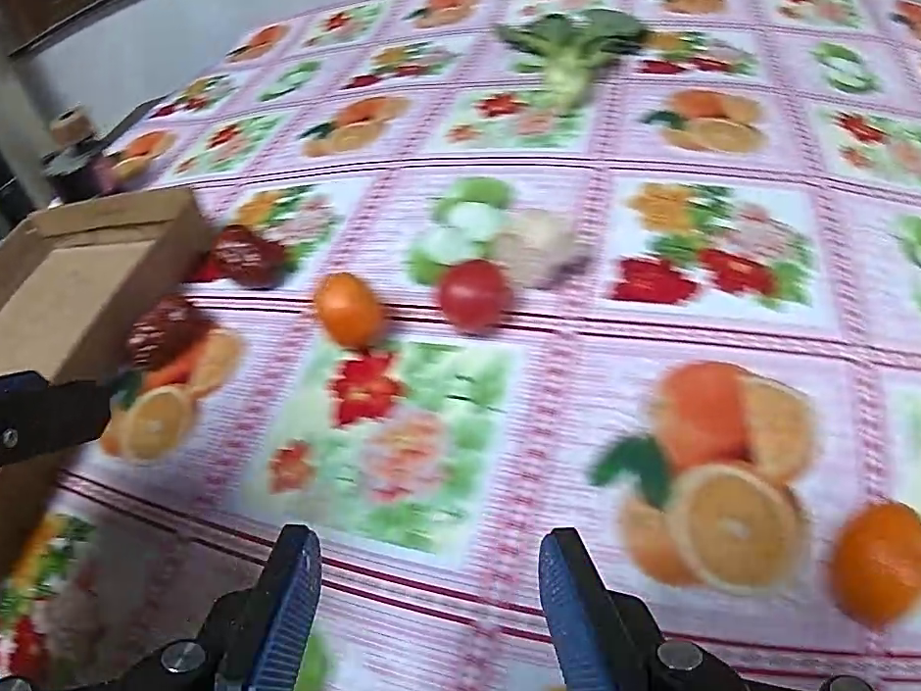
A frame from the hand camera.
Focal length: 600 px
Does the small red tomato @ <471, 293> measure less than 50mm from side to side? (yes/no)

Yes

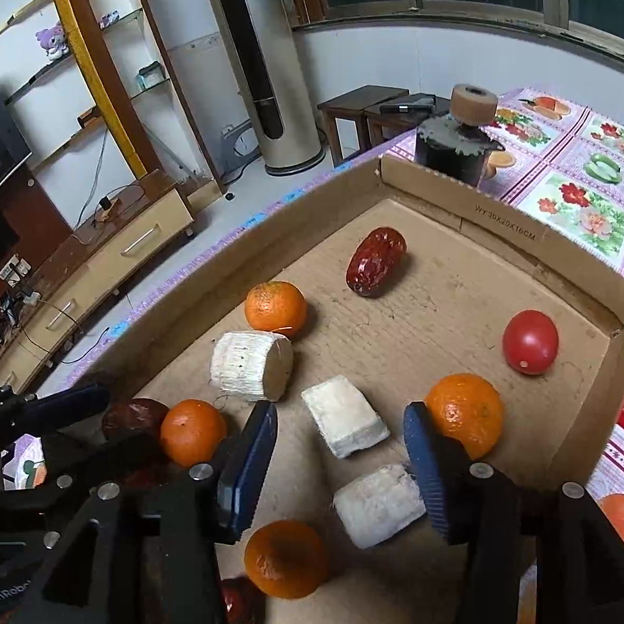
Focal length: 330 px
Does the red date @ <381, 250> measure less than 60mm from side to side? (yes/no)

Yes

